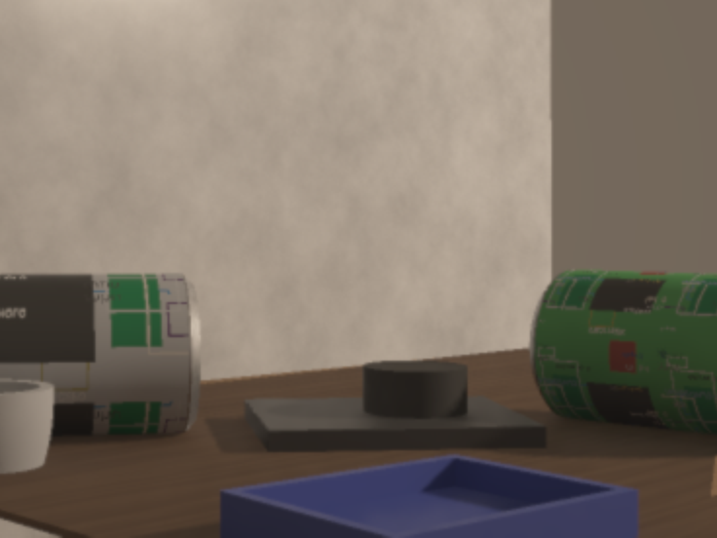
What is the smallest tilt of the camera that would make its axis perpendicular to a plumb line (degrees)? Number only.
2
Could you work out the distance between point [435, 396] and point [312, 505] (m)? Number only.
0.161
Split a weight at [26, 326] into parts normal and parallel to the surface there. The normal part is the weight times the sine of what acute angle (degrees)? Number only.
25
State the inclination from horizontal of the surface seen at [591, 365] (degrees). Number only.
81
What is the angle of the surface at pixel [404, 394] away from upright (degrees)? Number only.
0
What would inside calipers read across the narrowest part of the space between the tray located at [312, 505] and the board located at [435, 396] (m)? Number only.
0.083
